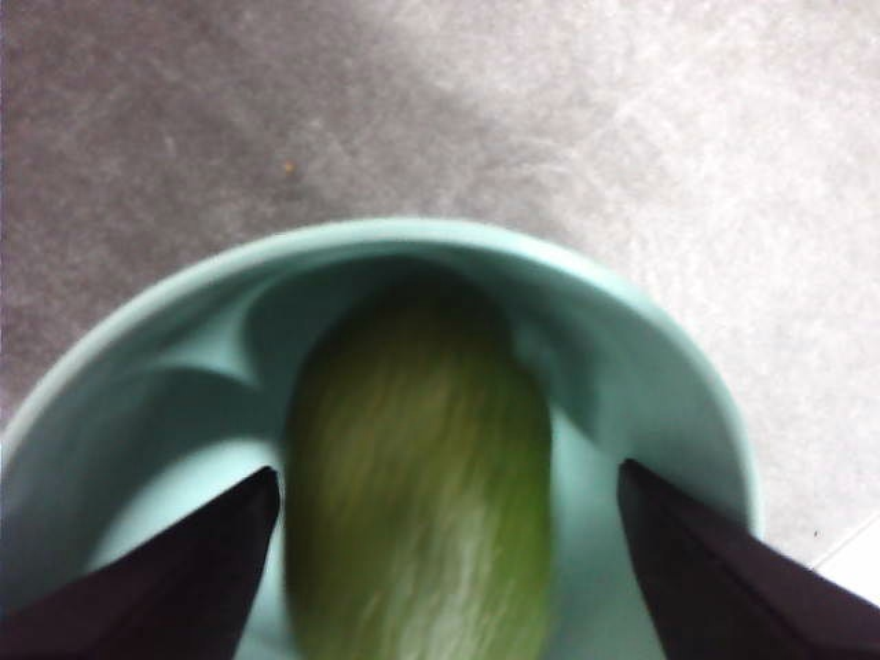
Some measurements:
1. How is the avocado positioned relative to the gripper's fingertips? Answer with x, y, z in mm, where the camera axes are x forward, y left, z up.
[-26, 6, 6]
